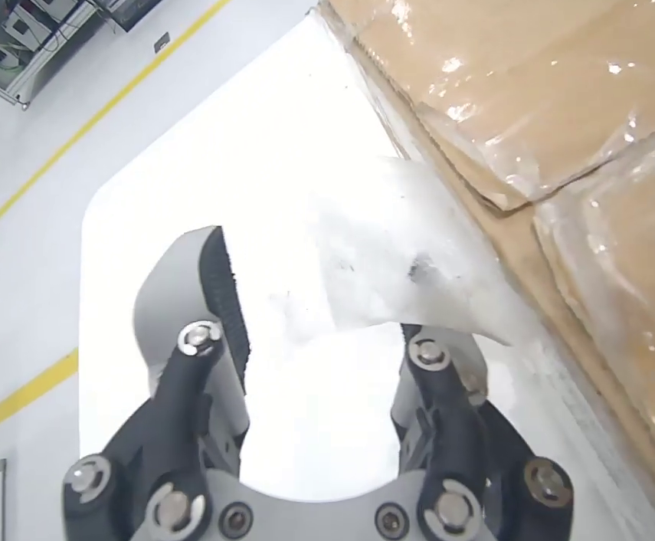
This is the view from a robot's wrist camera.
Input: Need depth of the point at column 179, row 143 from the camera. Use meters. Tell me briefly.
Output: That's 0.436 meters.
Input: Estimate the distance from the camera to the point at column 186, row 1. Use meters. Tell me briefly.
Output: Around 2.035 meters.
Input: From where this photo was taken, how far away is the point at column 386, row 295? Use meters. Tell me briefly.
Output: That's 0.096 meters.
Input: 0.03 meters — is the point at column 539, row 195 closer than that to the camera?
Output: No
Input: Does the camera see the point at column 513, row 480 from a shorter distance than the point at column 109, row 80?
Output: Yes
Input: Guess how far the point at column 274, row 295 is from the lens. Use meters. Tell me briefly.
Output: 0.302 meters, roughly.
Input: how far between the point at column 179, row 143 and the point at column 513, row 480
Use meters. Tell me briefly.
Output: About 0.467 meters.
